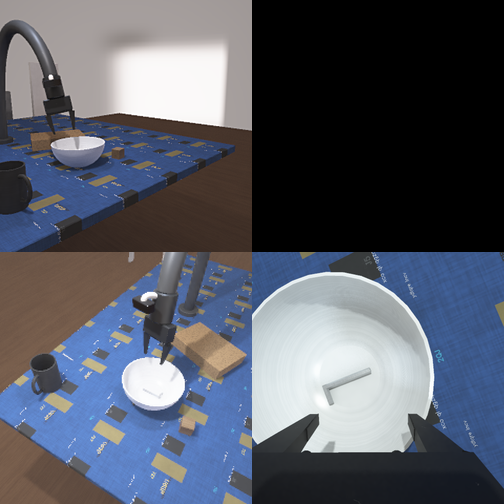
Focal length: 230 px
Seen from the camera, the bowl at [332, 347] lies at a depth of 0.272 m.
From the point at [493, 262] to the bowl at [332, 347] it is 0.203 m.
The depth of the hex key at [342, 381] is 0.265 m.
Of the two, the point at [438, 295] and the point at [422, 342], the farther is the point at [438, 295].
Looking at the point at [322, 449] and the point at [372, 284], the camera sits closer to the point at [372, 284].
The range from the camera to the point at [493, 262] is 0.248 m.
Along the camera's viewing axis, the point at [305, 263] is 0.280 m out.
